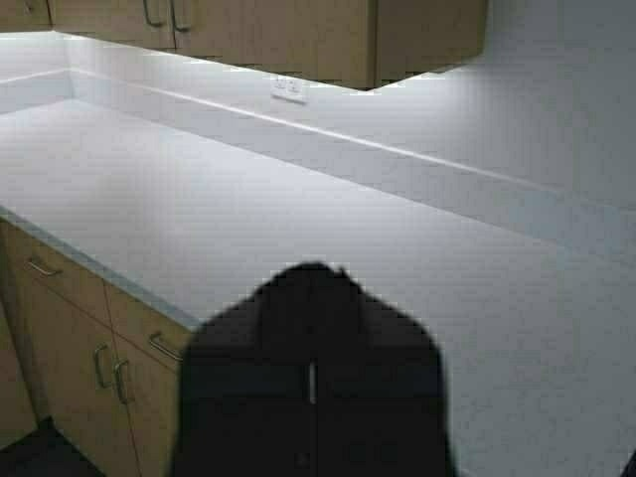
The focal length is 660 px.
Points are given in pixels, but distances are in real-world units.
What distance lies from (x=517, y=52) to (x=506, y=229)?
0.333m

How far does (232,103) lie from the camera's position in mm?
1707

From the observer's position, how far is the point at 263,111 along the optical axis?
163.4 cm

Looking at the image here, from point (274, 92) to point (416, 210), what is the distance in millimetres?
473

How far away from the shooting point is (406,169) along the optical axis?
54.69 inches

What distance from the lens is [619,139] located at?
1.076 m

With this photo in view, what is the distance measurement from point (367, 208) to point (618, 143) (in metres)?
0.512

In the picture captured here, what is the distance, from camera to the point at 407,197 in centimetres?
141.8

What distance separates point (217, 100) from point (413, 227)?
28.38 inches

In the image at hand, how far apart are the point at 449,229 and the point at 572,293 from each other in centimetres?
29.9

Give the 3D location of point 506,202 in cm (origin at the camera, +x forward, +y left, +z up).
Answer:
(125.8, -35.5, 10.7)

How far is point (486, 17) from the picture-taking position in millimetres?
1147

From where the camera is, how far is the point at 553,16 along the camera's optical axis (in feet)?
3.530

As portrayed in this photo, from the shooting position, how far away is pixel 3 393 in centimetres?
179.1

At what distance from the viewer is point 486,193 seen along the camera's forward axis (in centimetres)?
128.0

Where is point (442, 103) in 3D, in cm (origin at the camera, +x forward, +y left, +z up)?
(127.6, -23.7, 29.9)

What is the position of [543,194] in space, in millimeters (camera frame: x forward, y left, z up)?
(1201, -406, 117)

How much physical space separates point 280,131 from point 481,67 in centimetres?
57.2
